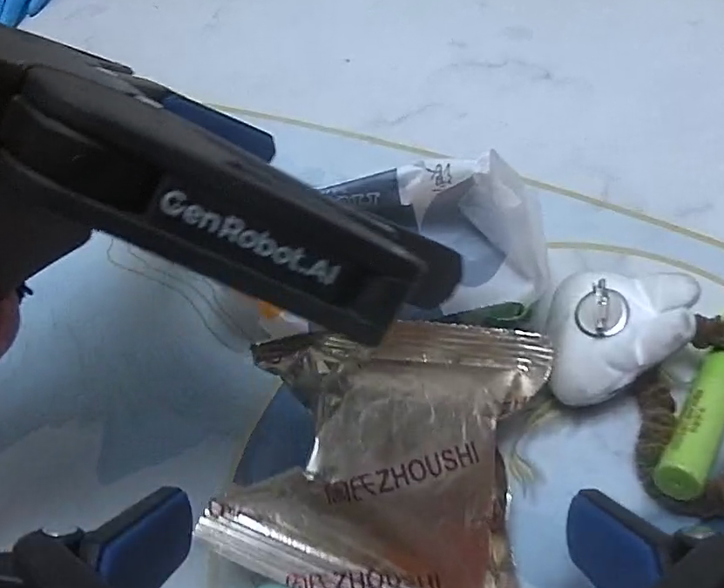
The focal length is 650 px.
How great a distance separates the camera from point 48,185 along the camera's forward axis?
10.4 centimetres

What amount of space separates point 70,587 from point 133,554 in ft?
0.11

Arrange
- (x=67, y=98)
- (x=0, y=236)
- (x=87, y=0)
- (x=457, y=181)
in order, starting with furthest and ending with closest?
1. (x=87, y=0)
2. (x=457, y=181)
3. (x=0, y=236)
4. (x=67, y=98)

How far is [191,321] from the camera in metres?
0.26

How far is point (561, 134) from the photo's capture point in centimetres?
30.9

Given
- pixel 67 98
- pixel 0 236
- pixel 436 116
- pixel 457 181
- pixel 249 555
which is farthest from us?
pixel 436 116

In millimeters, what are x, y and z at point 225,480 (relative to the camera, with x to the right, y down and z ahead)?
(-48, 64, 216)

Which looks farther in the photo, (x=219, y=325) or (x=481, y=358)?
(x=219, y=325)

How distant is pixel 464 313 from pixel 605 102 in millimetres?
185

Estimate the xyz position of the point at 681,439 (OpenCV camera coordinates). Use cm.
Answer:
(9.9, 4.4, 18.0)

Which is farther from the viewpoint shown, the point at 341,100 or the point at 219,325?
the point at 341,100

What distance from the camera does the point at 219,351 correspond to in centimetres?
25.1

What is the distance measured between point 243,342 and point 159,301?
49mm

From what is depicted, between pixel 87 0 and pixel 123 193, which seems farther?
pixel 87 0

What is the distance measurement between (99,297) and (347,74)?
189 millimetres

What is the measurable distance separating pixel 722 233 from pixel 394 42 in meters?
0.23

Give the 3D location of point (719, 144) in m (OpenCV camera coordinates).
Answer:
(0.185, -0.082, 0.296)

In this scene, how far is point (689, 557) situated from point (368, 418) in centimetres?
10.4

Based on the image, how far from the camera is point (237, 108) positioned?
35.5 centimetres

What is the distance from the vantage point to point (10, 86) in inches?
3.96

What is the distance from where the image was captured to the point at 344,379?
7.02 inches

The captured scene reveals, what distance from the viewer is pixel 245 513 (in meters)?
0.17

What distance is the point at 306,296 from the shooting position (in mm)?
128
